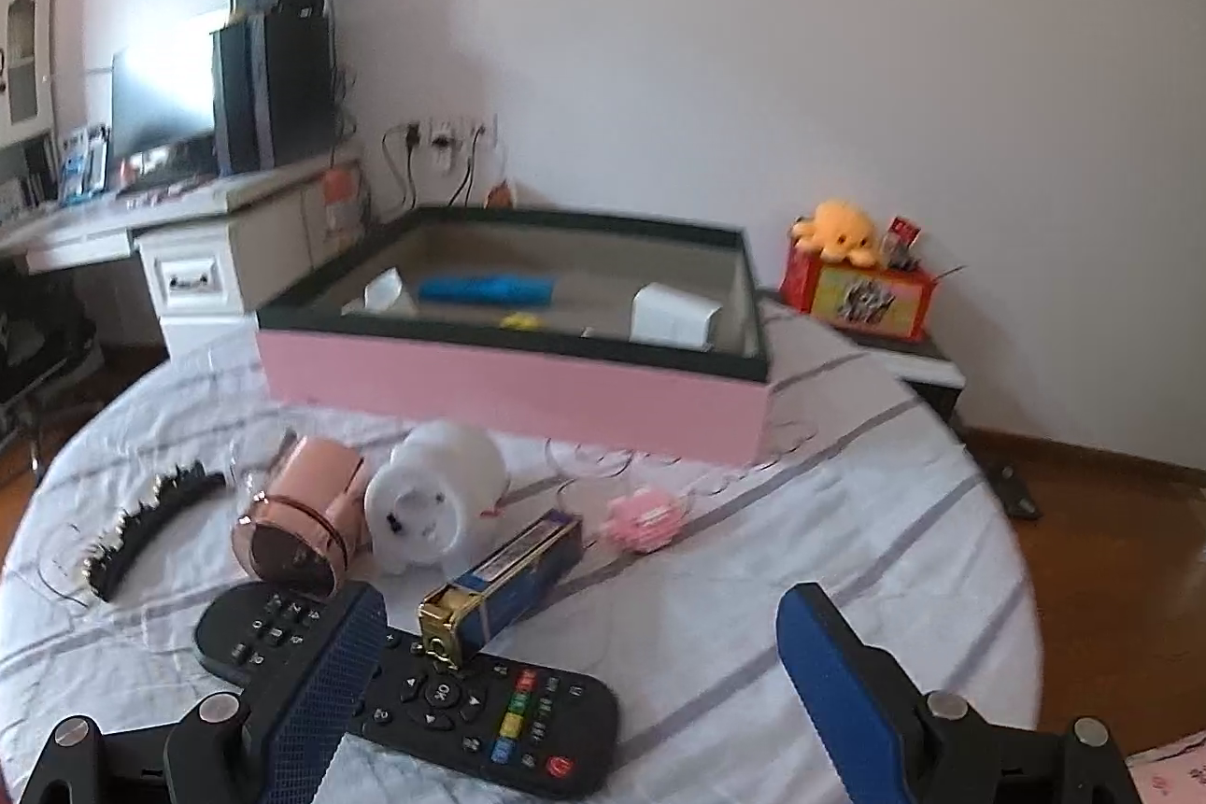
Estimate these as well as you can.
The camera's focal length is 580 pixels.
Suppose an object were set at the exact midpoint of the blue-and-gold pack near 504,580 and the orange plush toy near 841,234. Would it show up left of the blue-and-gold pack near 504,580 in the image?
No.
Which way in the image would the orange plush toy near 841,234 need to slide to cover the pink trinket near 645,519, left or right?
Left.
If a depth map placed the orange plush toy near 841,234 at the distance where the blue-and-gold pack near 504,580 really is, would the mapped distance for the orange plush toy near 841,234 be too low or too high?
Too low.
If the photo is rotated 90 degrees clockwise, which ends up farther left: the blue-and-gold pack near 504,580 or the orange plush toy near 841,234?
The blue-and-gold pack.
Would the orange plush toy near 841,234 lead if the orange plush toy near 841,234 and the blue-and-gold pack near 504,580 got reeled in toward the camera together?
No.
